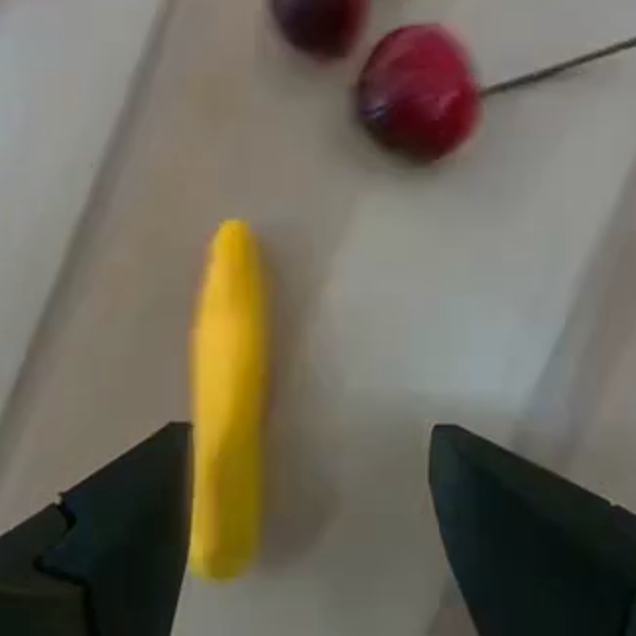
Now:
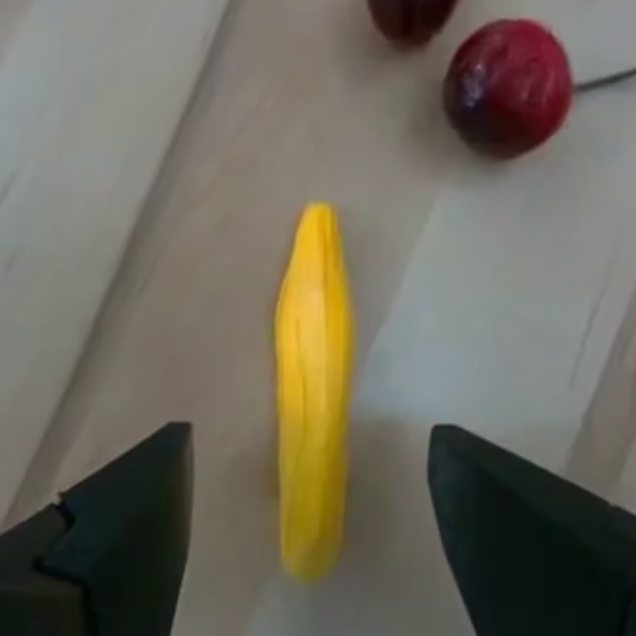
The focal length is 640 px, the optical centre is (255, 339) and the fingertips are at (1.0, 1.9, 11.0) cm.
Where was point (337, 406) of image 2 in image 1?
[249, 415]
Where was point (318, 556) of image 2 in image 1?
[229, 557]
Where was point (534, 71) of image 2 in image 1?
[434, 81]
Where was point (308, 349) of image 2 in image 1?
[220, 362]
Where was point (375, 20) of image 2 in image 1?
[287, 37]
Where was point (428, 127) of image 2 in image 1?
[351, 134]
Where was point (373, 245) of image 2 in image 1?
[295, 254]
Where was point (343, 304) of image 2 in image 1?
[258, 317]
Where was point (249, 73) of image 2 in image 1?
[177, 94]
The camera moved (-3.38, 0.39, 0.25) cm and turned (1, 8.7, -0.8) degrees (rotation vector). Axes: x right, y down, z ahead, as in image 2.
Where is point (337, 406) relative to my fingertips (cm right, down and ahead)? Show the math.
Same point in image 1: (249, 415)
Lens distortion: small
Without the rotation = (249, 415) rotated by (-1, -8.7, 0.8) degrees = (150, 427)
Parallax in x = 150 − 337 = -187 px
Pixels from centre = 150 − 255 = -105 px
Depth = (focal length × move right − pixels from centre × move ahead) ÷ parallax = (640 × (-3.38) − (-105) × 0.25) ÷ (-187) = (-2163.2 − (-26.25)) ÷ (-187) = -2136.95 ÷ (-187) = 11.4 cm
Right of the camera = (x − centre x) × depth ÷ focal length = (337 − 255) × 11.4 ÷ 640 = 1.5 cm
Down from the camera = (y − centre y) × depth ÷ focal length = (406 − 339) × 11.4 ÷ 640 = 1.2 cm
Offset = (right, down, depth) − fingertips = (1.5, 1.2, 11.4) − (1.0, 1.9, 11.0) = (0.5, -0.7, 0.4) cm
Would closing now pinch that exact spot? maybe
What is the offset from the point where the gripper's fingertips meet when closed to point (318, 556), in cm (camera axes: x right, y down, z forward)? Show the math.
Same point in image 1: (229, 557)
Lens distortion: small
Without the rotation = (229, 557) rotated by (-1, -8.7, 0.8) degrees = (127, 573)
Parallax in x = 127 − 318 = -191 px
Pixels from centre = 127 − 255 = -128 px
Depth = (focal length × move right − pixels from centre × move ahead) ÷ parallax = (640 × (-3.38) − (-128) × 0.25) ÷ (-191) = (-2163.2 − (-32)) ÷ (-191) = -2131.2 ÷ (-191) = 11.2 cm
Right of the camera = (x − centre x) × depth ÷ focal length = (318 − 255) × 11.2 ÷ 640 = 1.1 cm
Down from the camera = (y − centre y) × depth ÷ focal length = (556 − 339) × 11.2 ÷ 640 = 3.8 cm
Offset = (right, down, depth) − fingertips = (1.1, 3.8, 11.2) − (1.0, 1.9, 11.0) = (0.1, 1.9, 0.2) cm
Would closing now pinch that exact spot? no
